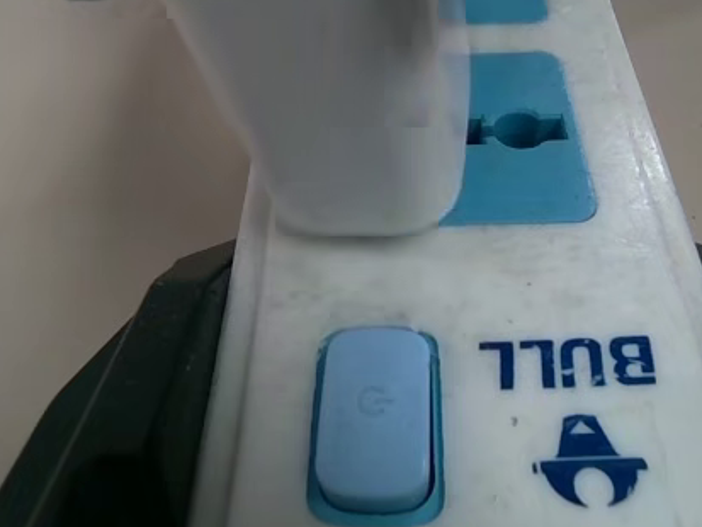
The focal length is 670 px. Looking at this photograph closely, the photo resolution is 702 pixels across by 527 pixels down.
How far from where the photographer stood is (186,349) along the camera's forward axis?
0.07 metres

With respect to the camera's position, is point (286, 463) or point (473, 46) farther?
point (473, 46)

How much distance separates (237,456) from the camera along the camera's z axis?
7.0 cm

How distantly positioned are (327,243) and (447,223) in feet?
0.05

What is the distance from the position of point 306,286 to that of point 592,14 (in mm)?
65

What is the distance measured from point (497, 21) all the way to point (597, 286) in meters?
0.05

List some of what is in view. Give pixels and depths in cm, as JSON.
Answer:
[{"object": "light blue switch", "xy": [376, 417], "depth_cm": 6.9}]

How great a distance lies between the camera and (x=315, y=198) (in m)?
0.08

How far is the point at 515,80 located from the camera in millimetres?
95

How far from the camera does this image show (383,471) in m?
0.07

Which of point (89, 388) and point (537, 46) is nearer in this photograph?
point (89, 388)

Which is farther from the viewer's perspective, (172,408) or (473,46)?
(473,46)

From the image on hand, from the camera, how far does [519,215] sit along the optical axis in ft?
0.27

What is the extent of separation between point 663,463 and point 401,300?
0.104 ft

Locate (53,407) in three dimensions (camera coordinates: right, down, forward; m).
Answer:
(-0.029, 0.014, 0.068)

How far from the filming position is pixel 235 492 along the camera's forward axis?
68 millimetres

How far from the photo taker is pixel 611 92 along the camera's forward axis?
0.305 ft

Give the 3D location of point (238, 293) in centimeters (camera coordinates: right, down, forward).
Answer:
(-1.3, 0.3, 8.0)
